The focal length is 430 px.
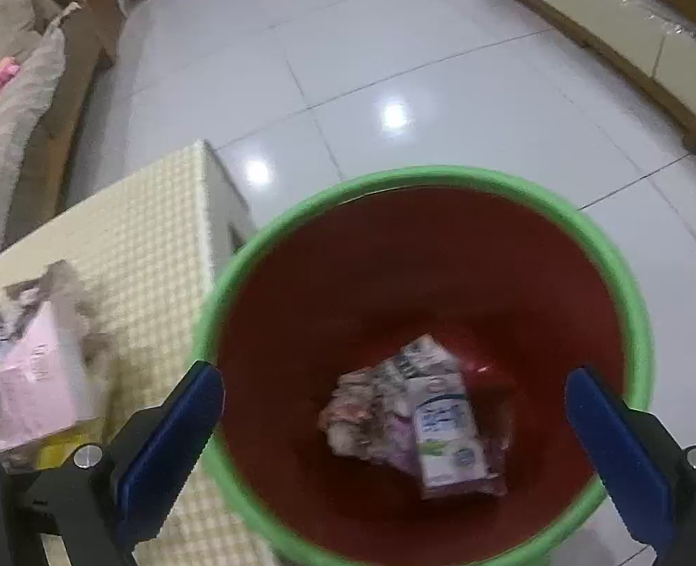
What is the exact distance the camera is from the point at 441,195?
26.1 centimetres

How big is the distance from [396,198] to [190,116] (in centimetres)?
111.0

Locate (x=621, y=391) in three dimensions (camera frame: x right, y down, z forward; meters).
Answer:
(0.133, 0.057, 0.176)

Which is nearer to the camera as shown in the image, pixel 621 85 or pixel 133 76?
pixel 621 85

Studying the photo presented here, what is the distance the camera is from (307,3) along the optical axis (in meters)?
1.367

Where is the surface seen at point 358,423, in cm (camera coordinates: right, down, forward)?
(0.7, 12.1, 35.6)

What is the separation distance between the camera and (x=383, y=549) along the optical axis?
7.88 inches

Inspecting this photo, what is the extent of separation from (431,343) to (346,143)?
25.79 inches

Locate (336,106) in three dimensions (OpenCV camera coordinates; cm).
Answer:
(-3.5, -44.0, 100.8)

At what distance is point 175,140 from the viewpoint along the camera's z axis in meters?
1.107

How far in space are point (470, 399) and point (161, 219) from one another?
1.075 ft

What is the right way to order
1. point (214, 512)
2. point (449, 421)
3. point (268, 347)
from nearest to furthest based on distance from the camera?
point (214, 512) → point (268, 347) → point (449, 421)

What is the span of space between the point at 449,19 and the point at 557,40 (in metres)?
0.348

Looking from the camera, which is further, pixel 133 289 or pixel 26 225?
pixel 26 225

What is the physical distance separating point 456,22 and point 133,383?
129.3 centimetres

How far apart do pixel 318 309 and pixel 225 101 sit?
103.9 cm

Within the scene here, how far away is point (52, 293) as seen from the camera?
0.259 meters

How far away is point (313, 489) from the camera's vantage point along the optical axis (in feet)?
0.877

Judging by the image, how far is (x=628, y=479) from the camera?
2.66 inches

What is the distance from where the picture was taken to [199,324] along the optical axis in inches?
9.04

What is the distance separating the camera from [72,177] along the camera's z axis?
1192 millimetres

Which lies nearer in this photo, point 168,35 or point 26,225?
point 26,225

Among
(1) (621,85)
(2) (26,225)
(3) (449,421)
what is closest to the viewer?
(3) (449,421)
